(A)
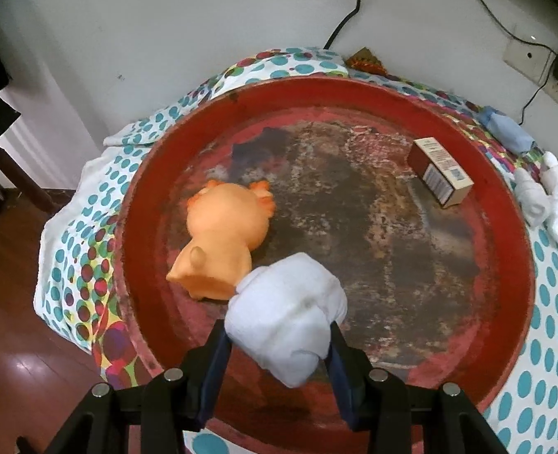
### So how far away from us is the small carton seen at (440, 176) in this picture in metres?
0.180

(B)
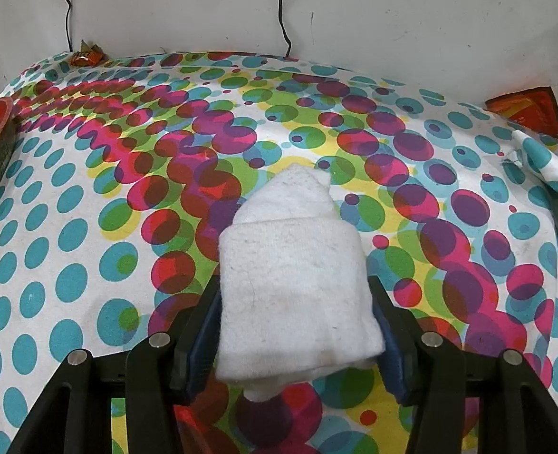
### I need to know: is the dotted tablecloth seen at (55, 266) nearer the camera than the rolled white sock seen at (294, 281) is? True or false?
False.

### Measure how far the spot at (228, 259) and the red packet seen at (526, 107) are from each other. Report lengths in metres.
0.285

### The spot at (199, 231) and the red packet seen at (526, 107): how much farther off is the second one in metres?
0.032

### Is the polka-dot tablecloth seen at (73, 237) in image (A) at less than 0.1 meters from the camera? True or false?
False.

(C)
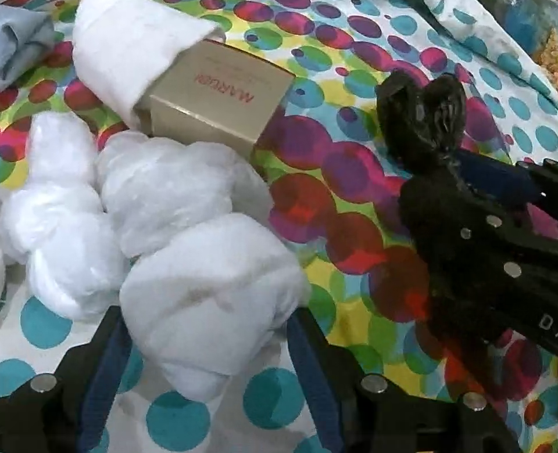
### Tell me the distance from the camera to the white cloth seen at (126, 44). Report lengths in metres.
0.130

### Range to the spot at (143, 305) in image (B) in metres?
0.126

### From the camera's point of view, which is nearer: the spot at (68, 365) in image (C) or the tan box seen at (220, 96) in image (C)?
spot at (68, 365) in image (C)

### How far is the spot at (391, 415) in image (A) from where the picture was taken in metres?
0.049

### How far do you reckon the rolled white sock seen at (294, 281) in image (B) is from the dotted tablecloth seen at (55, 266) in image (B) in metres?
0.148

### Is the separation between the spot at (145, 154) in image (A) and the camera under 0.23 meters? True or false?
False.

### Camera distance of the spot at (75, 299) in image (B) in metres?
0.126

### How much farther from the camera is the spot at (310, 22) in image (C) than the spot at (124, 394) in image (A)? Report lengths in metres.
0.165

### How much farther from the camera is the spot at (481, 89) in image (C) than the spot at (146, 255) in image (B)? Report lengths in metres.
0.098

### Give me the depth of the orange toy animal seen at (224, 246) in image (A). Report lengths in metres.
0.138

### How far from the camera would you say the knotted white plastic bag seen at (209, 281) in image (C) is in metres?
0.098

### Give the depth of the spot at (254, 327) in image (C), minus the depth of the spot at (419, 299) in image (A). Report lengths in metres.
-0.050

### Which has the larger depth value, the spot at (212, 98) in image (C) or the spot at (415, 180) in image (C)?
spot at (415, 180) in image (C)

